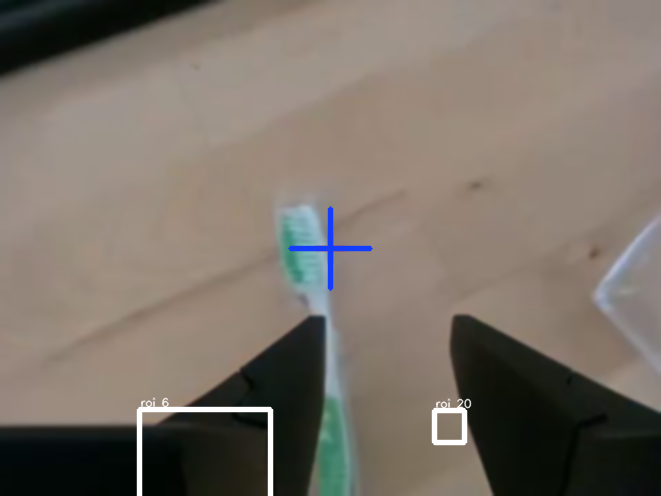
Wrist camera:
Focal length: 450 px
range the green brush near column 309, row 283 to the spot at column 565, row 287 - 88 millimeters
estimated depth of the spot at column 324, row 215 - 157 millimeters
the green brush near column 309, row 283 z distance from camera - 150 millimeters
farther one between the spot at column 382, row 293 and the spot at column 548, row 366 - the spot at column 382, row 293
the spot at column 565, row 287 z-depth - 151 millimeters
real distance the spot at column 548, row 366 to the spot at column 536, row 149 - 114 millimeters
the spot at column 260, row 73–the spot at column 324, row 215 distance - 62 millimeters
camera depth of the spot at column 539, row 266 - 153 millimeters
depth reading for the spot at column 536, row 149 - 165 millimeters
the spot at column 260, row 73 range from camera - 172 millimeters
